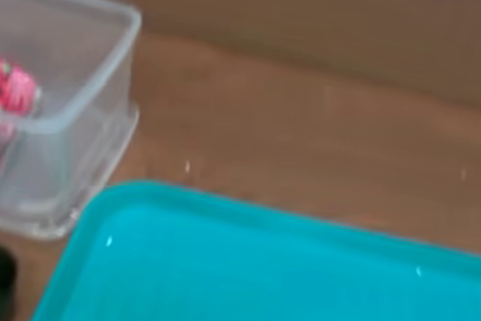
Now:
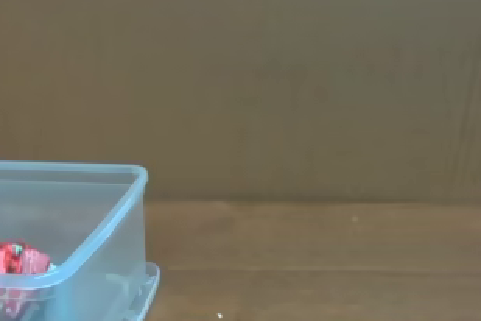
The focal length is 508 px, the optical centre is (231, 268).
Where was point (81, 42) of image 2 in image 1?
out of view
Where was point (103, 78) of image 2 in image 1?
out of view
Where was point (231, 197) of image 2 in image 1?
[215, 43]
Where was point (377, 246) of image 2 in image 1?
[339, 126]
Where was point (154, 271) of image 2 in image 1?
[134, 113]
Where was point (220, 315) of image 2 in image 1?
[188, 167]
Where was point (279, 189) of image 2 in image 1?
[263, 45]
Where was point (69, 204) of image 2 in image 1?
[59, 32]
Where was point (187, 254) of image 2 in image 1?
[165, 99]
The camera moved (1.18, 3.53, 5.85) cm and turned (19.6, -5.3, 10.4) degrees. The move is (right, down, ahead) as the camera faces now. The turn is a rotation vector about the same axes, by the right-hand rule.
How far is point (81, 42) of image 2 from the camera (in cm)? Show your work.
In image 1: out of view, so can't triangulate
Depth by eye ~ 53.2 cm
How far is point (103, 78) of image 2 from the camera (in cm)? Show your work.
In image 1: out of view, so can't triangulate
Depth by eye ~ 54.9 cm
